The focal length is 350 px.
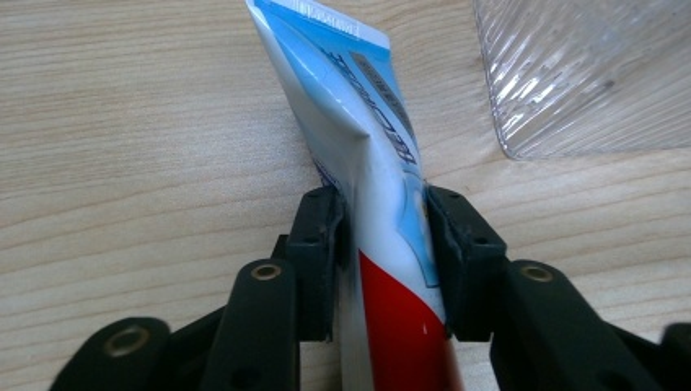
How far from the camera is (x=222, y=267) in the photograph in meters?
0.116

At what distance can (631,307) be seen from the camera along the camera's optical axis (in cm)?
11.4

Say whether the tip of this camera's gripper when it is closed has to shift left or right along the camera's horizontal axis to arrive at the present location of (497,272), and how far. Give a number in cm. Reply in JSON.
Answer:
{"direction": "right", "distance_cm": 2.0}

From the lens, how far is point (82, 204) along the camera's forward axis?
0.119 metres

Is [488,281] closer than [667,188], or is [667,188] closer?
[488,281]

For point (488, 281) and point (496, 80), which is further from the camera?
point (496, 80)

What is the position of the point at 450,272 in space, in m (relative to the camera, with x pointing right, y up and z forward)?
(0.023, -0.017, 0.077)

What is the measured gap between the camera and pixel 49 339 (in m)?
0.111

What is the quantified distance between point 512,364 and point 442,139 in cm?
7.9

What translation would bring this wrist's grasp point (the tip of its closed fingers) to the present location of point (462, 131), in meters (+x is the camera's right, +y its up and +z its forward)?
(0.031, 0.029, 0.013)

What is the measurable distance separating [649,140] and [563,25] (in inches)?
1.98

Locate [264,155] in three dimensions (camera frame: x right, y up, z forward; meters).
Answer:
(-0.028, 0.014, 0.123)

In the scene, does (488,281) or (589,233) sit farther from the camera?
(589,233)

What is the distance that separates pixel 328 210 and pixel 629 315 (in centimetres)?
10.7

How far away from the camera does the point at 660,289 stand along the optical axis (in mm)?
115

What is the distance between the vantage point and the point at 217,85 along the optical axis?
0.419 ft

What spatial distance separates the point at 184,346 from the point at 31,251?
0.095 metres

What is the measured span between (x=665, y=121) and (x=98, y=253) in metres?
0.197

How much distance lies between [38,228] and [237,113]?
77 millimetres

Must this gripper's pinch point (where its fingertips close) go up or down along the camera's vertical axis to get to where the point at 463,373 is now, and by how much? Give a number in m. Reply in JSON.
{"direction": "down", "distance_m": 0.046}

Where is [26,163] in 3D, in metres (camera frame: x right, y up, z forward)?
(-0.110, 0.011, 0.122)

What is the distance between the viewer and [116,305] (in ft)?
0.372

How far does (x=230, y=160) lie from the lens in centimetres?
12.3

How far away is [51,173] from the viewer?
0.121 meters

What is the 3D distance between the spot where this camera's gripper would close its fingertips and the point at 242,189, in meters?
0.047
